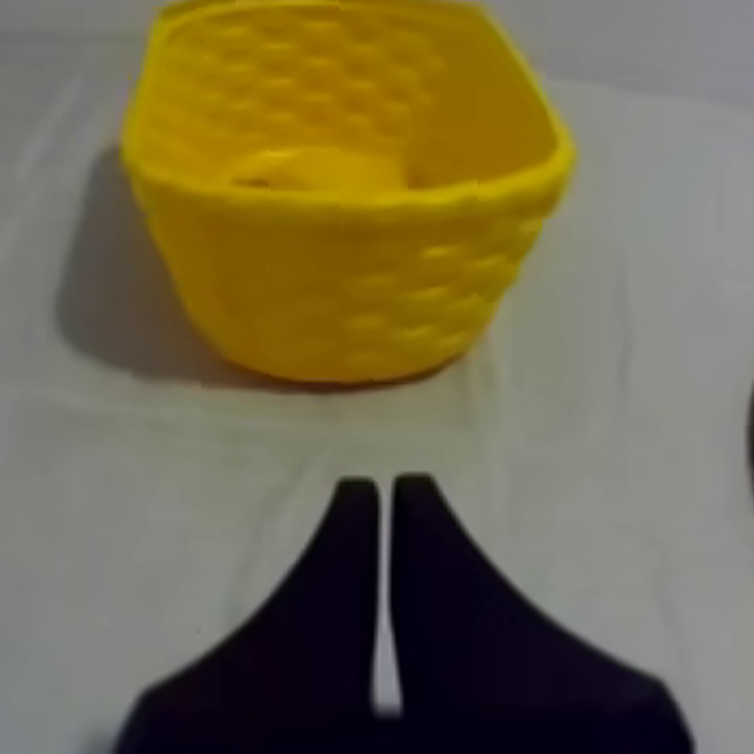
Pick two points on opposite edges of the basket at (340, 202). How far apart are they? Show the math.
Actual span: about 17.7 cm
Opposite edges: (121, 159), (552, 211)
Span in pixels = sqrt((552 - 121)^2 + (211 - 159)^2) = 434 px
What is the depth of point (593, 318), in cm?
45.0
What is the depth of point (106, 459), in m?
0.346
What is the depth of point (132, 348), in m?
0.398
